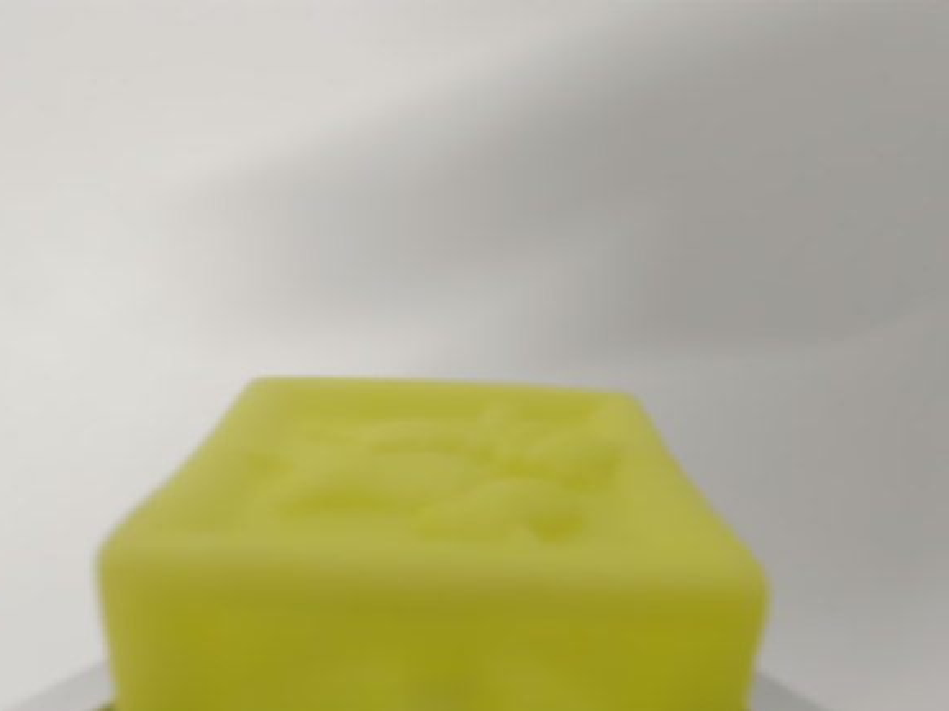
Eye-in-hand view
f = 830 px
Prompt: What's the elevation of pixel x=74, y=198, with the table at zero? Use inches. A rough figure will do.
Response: 0 in

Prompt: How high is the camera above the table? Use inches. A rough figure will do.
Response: 9 in

